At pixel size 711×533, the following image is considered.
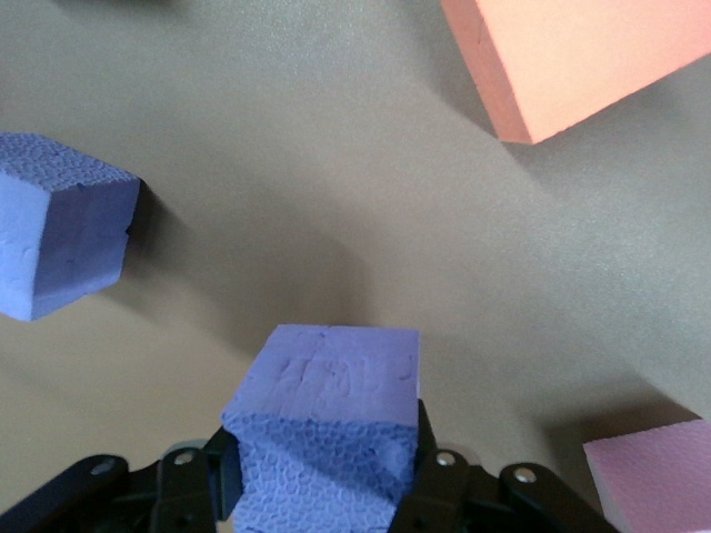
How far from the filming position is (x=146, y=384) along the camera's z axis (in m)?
0.251

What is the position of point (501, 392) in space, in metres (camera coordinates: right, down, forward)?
(0.075, 0.064, 0.225)

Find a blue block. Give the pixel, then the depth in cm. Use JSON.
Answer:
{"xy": [328, 426], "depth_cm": 12.3}

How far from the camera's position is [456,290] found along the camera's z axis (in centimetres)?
21.1

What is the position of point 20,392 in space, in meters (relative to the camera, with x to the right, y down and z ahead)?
(-0.210, 0.075, 0.264)

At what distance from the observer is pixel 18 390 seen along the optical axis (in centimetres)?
26.4

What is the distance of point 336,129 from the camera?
195 millimetres

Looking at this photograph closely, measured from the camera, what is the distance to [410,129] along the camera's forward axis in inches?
7.52

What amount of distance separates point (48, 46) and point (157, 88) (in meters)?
0.055

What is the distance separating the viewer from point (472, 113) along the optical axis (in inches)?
7.33

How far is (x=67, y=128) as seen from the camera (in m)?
0.210

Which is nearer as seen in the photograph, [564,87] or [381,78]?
[564,87]

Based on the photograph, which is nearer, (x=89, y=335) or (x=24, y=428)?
(x=89, y=335)

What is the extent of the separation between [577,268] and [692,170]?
0.061 m

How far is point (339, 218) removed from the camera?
207 millimetres

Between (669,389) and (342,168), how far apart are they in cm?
19.5

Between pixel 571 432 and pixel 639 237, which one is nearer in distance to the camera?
pixel 639 237

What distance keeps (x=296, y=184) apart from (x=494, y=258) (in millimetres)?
100
